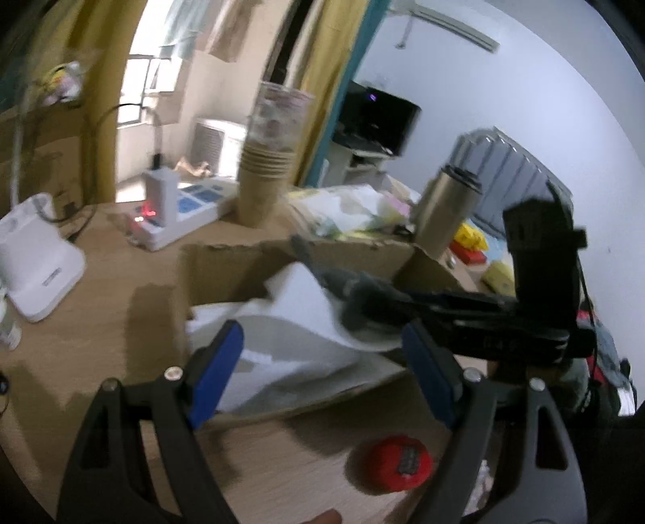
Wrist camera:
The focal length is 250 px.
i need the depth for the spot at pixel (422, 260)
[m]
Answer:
about 0.283 m
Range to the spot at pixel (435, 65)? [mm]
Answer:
about 1426 mm
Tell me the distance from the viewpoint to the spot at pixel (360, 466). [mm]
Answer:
about 133 mm
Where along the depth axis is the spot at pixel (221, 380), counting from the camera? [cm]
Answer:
about 8.2 cm
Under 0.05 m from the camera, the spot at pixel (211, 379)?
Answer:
no
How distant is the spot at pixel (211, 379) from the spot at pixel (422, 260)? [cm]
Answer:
about 26.7 cm
